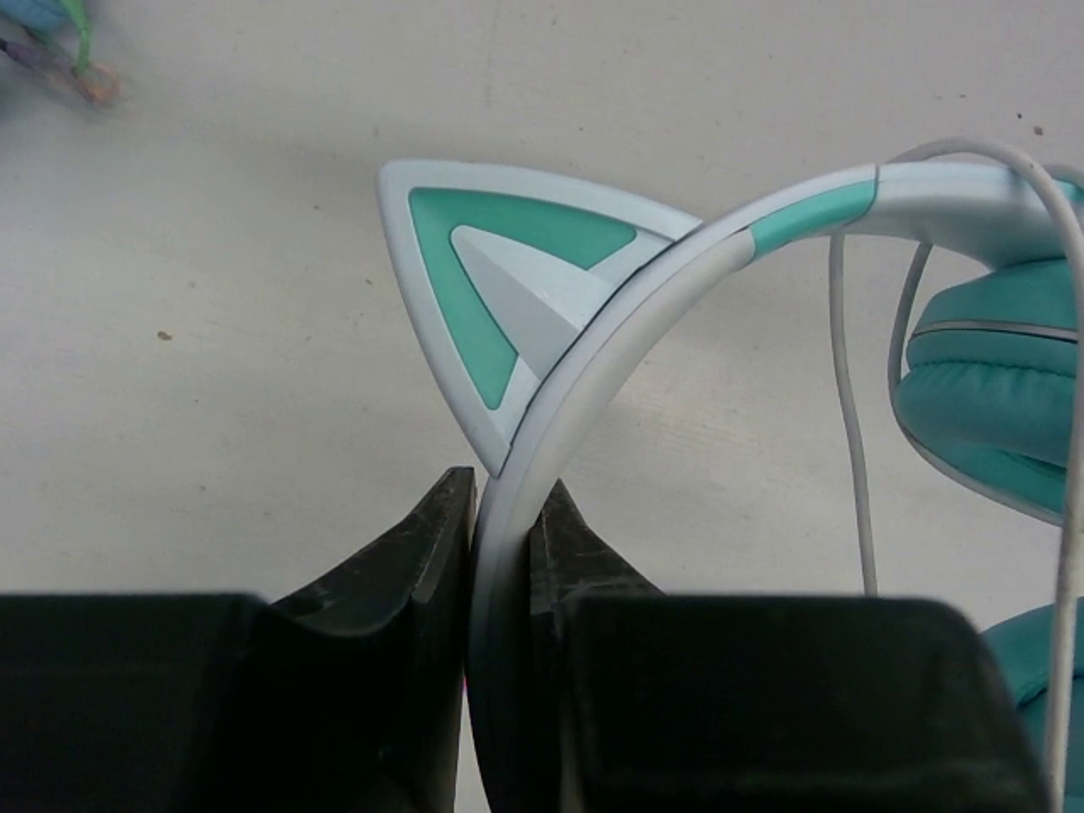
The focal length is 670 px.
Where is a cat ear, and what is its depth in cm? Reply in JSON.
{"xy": [510, 254], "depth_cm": 10.8}
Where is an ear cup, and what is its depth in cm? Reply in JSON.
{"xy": [984, 398], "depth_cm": 12.1}
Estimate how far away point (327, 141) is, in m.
0.352
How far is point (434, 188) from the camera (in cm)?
10.6
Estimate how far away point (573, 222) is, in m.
0.109
